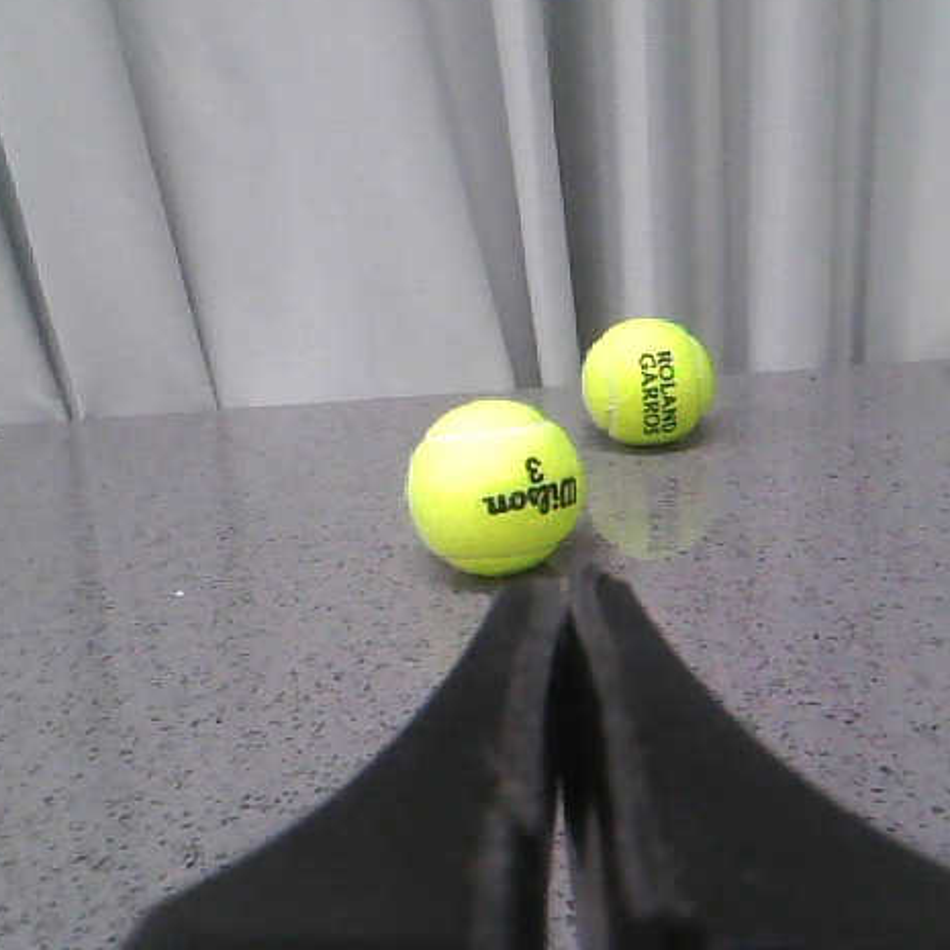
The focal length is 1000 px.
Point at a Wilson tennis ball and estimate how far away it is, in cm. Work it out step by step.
Pixel: (493, 479)
Edge pixels: (443, 557), (545, 416)
Size in pixels = √((545 - 443)² + (557 - 416)²) = 174 px
True size ≈ 6.5 cm
Depth = focal length × true size / size in pixels = 1000 × 6.5 / 174 = 37.4 cm
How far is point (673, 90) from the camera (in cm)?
62.3
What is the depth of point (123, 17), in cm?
59.5
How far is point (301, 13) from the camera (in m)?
0.59
